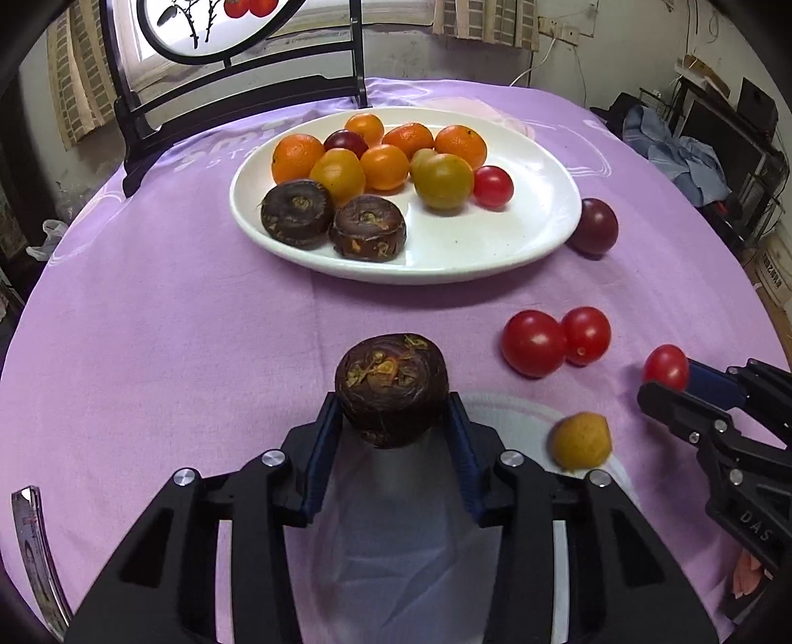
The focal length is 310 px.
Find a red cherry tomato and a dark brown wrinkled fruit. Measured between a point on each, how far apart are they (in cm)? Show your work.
Red cherry tomato: at (534, 341), depth: about 12.2 cm
Dark brown wrinkled fruit: at (391, 381), depth: about 10.7 cm
Gap in the image plane: about 6.4 cm
Depth gap = 12.2 - 10.7 = 1.5 cm
Total distance = sqrt(gap in the image plane^2 + depth gap^2) = sqrt(6.4^2 + 1.5^2) = 6.6 cm
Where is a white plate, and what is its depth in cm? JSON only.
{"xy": [476, 242], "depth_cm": 17.7}
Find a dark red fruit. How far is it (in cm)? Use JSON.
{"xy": [595, 236], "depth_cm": 16.6}
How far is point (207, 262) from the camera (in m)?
0.180
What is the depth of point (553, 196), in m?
0.189
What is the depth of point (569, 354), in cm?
13.1
